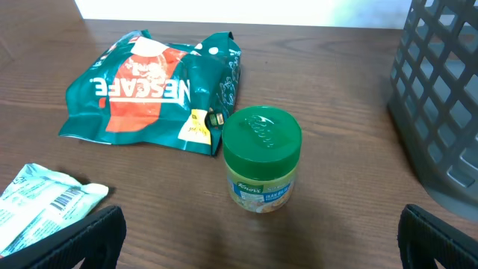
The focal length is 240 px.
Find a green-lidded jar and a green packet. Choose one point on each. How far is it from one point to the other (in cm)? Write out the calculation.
Green-lidded jar: at (261, 131), depth ≈ 19.9 cm
Green packet: at (153, 94), depth ≈ 29.1 cm
Offset in the image plane ≈ 13.0 cm
Depth offset = 29.1 - 19.9 = 9.2 cm
Straight-line distance = √(offset in the image plane² + depth offset²) = √(13.0² + 9.2²) = 15.9 cm
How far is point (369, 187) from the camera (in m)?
0.25
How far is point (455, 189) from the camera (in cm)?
20.3
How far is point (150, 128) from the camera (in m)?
0.29
